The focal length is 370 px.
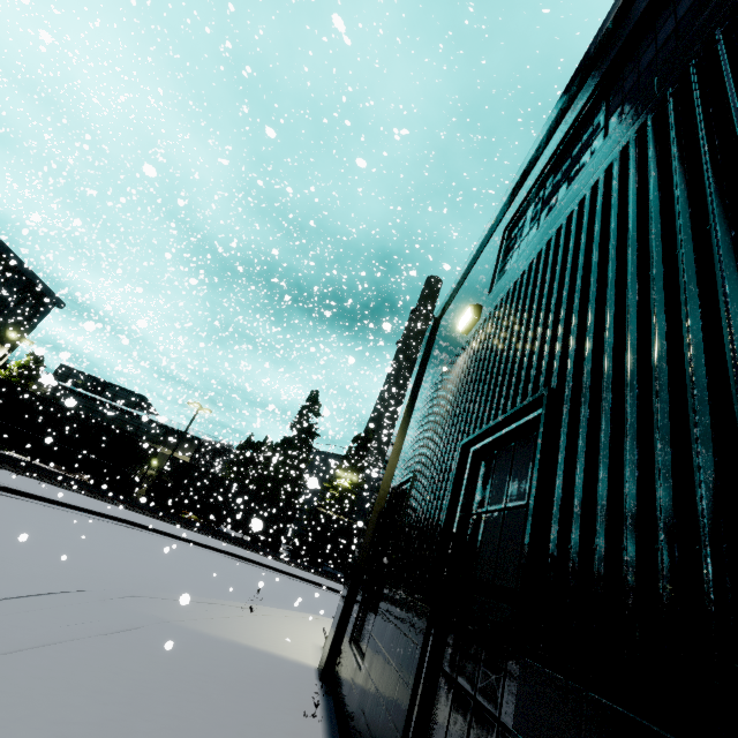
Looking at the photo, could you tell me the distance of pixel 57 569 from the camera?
295 inches

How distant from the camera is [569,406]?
2.27m

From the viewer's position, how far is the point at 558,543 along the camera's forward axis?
189 cm

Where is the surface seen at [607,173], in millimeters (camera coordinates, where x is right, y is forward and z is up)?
(1930, 2990, 1584)

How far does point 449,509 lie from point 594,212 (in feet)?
9.41

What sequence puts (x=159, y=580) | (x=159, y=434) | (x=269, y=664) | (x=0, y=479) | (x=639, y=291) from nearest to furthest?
1. (x=639, y=291)
2. (x=269, y=664)
3. (x=159, y=580)
4. (x=0, y=479)
5. (x=159, y=434)

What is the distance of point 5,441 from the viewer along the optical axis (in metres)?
23.7

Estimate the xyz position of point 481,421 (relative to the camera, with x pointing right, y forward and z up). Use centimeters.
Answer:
(113, 369, -53)

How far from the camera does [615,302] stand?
2.20 metres

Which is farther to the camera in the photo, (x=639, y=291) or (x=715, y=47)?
(x=715, y=47)

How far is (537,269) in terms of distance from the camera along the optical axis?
12.3 feet

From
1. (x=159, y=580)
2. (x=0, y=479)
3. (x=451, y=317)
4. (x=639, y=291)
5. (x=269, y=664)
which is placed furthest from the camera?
(x=0, y=479)

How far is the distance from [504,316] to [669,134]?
7.07 feet

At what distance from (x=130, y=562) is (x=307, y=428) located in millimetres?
38091

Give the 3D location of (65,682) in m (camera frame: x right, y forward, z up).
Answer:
(-2.84, 3.45, -2.92)

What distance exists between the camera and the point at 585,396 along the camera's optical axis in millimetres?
2143

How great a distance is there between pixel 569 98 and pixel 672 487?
5.43 meters

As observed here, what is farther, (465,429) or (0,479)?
(0,479)

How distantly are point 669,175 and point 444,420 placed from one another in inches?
142

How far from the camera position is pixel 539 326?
10.4 feet

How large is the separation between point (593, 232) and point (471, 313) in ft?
8.63

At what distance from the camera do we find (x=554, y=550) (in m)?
1.90

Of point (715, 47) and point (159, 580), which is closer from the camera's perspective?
point (715, 47)
